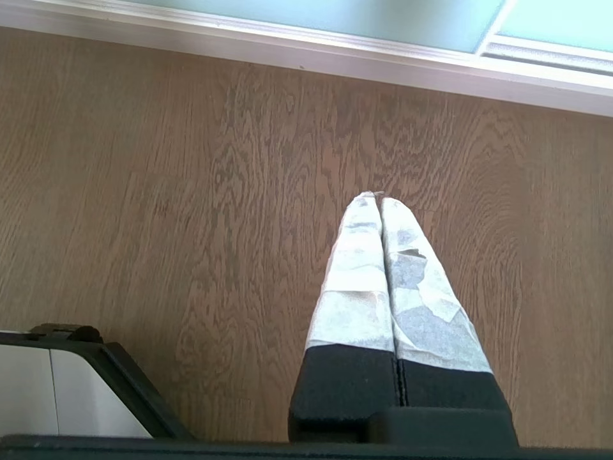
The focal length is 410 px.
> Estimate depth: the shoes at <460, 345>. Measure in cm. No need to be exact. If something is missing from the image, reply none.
none
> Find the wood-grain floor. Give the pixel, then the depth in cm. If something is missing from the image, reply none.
<153, 191>, 66 centimeters
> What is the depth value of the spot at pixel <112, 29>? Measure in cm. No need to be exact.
Measured from the camera, the spot at pixel <112, 29> is 69 centimeters away.
